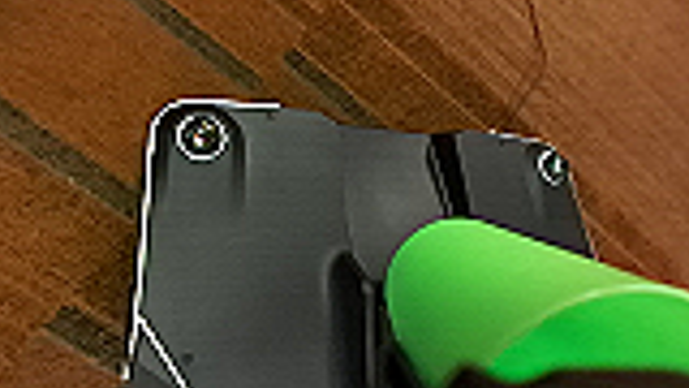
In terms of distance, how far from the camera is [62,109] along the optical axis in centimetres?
64.7

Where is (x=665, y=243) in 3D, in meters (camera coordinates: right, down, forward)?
(0.911, 0.141, 1.119)

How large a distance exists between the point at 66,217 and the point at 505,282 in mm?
704

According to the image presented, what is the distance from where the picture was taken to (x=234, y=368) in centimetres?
38.2

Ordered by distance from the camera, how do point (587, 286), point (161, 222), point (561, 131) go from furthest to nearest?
point (561, 131)
point (161, 222)
point (587, 286)

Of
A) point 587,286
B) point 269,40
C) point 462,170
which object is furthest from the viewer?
point 269,40

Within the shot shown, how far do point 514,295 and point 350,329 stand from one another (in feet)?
0.997

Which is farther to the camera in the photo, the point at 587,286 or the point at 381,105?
the point at 381,105

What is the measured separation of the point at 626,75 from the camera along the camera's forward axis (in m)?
1.133

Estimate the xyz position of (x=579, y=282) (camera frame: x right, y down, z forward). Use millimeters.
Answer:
(81, 31, 136)

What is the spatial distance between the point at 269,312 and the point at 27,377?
473 millimetres

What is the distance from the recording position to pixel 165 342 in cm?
37.4

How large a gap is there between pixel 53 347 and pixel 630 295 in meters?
0.752

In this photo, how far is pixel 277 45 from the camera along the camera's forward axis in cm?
81.6

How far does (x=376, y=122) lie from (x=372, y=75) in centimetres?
11.0

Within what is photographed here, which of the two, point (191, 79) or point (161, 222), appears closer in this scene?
point (161, 222)

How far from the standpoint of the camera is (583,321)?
0.615ft

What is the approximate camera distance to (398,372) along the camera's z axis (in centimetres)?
16.7

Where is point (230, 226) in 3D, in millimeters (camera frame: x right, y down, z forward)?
(-124, 35, 425)

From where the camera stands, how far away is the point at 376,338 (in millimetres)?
414

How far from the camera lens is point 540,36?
1058 millimetres

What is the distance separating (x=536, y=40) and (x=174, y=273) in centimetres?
107.1

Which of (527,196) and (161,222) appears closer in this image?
(161,222)
